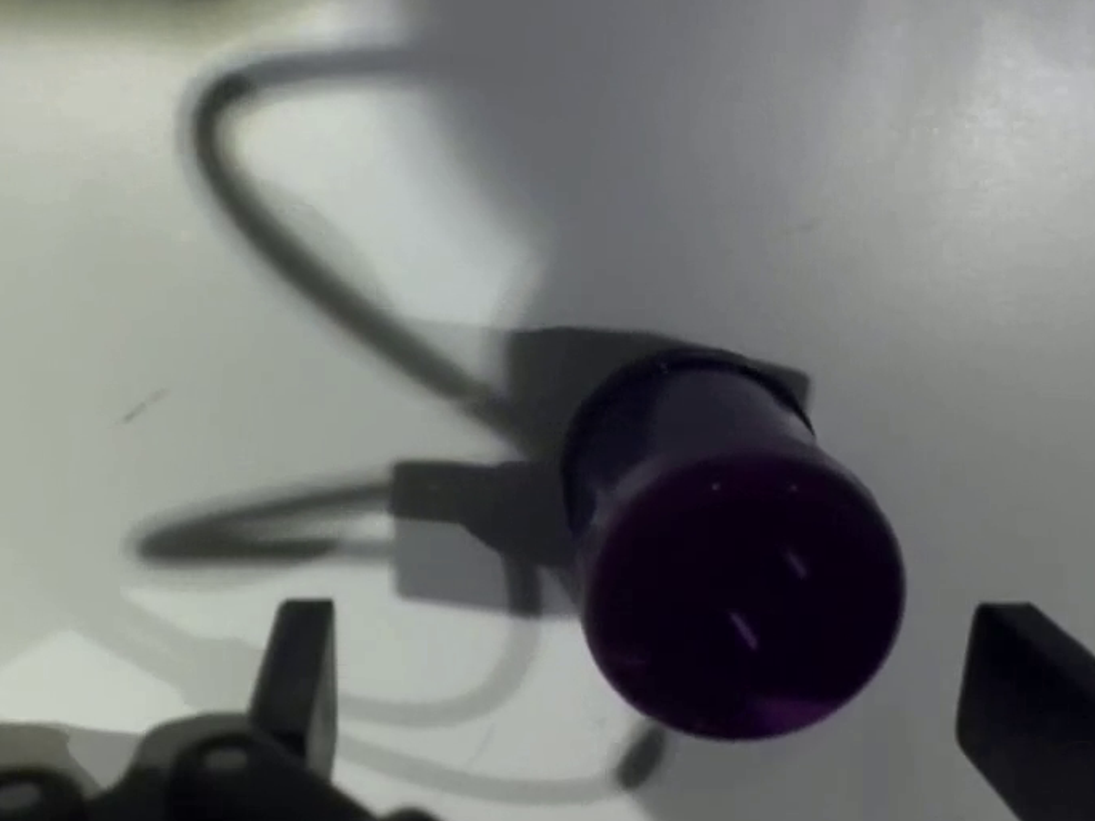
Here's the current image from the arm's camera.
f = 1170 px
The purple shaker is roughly 4.1 cm across.
